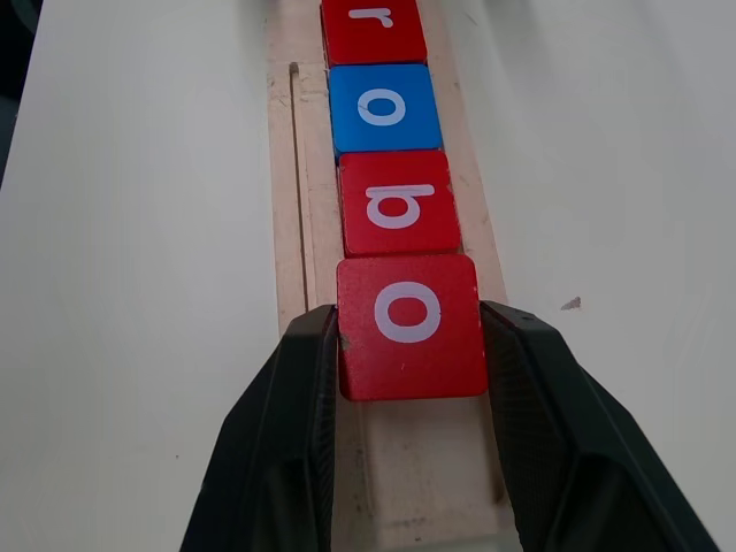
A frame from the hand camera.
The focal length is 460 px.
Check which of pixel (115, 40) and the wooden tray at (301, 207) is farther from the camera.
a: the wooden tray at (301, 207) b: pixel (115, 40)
b
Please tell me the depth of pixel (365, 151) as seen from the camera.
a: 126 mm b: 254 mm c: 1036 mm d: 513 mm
a
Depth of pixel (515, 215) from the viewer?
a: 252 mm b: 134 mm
b
